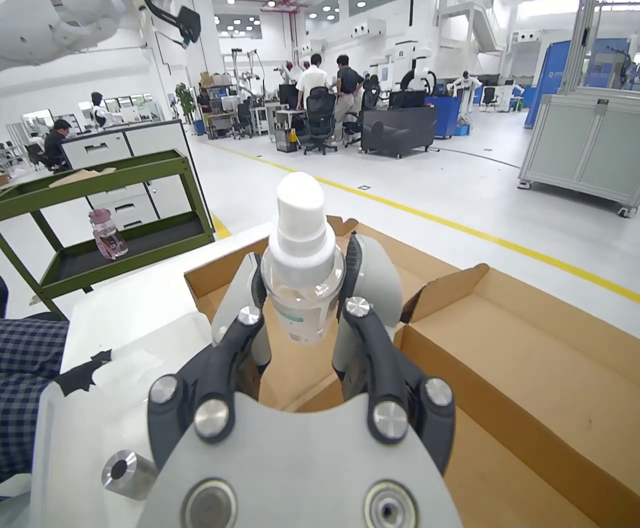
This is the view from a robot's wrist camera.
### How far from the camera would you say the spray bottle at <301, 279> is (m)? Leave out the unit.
0.10

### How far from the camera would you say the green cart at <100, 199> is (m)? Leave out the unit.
1.52

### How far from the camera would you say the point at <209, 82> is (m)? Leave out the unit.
5.10

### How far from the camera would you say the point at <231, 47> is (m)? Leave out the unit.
5.17

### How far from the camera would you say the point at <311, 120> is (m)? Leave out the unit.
3.52

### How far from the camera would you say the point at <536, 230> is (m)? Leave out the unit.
1.48

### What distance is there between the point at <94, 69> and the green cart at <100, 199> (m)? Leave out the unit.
5.78

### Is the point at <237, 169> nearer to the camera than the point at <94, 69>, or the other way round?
point at <237, 169>

